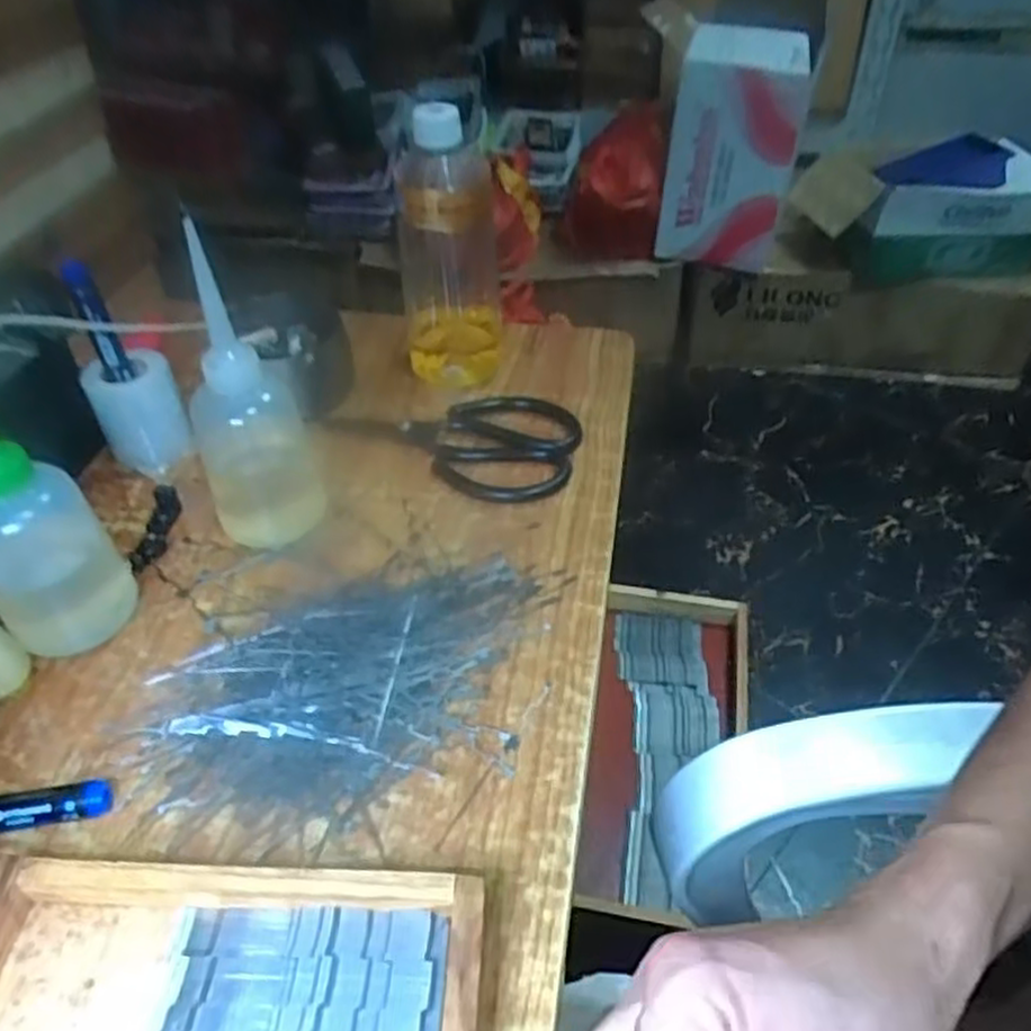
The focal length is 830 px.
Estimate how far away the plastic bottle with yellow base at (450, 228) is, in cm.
56.8
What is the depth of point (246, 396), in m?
0.437
